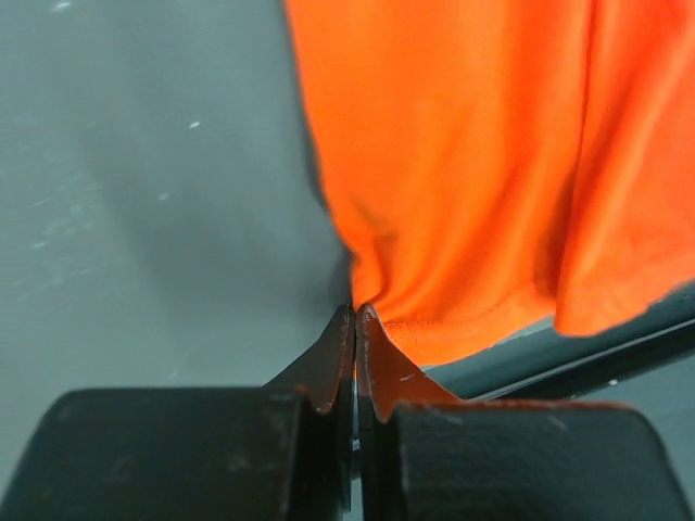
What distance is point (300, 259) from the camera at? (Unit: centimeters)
14 cm.
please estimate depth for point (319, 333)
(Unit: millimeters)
151 mm.
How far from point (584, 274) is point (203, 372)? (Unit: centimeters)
14 cm.
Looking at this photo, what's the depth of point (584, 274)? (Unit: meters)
0.16 m.
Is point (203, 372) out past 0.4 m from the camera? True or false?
False.
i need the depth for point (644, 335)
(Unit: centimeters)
20 cm.
